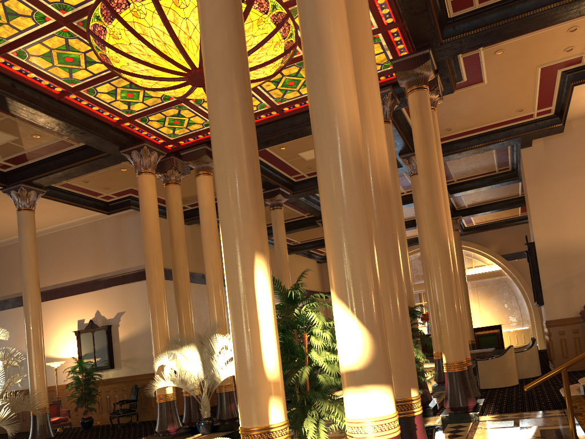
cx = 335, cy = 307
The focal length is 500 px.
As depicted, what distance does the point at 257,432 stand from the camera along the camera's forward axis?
3491mm

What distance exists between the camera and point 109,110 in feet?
29.3

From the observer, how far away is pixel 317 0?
3.44 metres

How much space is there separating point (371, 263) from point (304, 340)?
1184 millimetres

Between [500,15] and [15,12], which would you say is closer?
[15,12]

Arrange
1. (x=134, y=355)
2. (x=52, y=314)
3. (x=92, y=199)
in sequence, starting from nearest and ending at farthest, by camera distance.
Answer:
1. (x=92, y=199)
2. (x=134, y=355)
3. (x=52, y=314)

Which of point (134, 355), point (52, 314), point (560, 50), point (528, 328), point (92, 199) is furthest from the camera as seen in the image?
point (528, 328)

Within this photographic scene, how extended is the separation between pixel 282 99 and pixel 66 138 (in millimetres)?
4400

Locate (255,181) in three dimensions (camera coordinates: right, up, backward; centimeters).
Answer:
(-58, 95, -371)

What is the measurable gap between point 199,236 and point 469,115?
30.9 feet

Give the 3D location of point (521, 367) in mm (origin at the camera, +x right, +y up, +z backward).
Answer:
(4640, -1437, -12059)

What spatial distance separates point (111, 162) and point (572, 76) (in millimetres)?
9582

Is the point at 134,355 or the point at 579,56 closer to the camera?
the point at 579,56

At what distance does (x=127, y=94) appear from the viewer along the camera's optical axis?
856 cm

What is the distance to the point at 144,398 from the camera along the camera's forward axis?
1421 cm

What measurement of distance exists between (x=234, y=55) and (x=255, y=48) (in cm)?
380

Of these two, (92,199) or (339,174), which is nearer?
(339,174)

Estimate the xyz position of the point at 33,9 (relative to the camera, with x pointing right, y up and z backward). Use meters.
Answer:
(-3.86, 3.82, -6.35)

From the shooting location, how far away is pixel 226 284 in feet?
12.1

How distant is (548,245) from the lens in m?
12.8

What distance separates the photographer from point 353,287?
3.29 meters

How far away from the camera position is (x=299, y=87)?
9101 millimetres

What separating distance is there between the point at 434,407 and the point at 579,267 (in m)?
6.44
